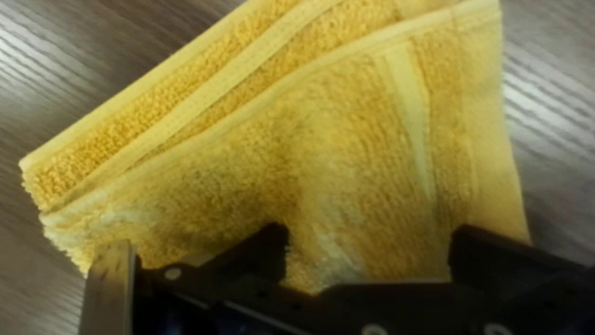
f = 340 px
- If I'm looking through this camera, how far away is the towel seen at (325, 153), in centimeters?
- 13.1 cm
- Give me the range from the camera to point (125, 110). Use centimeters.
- 13.4 cm
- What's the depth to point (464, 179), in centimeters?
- 13.3 cm
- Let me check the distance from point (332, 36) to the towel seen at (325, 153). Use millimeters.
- 44 mm
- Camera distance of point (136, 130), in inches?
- 5.3 in
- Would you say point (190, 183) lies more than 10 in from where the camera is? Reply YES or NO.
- NO
